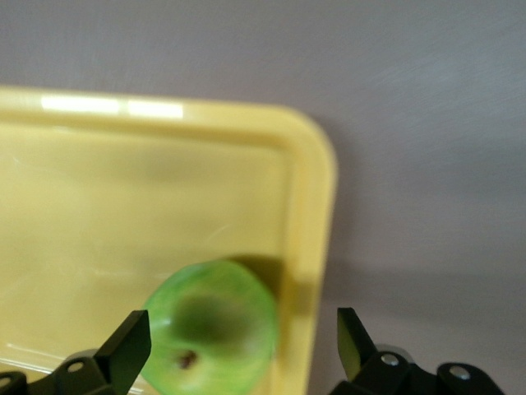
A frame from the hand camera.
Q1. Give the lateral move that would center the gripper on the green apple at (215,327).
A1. Maybe 1.4 cm left.

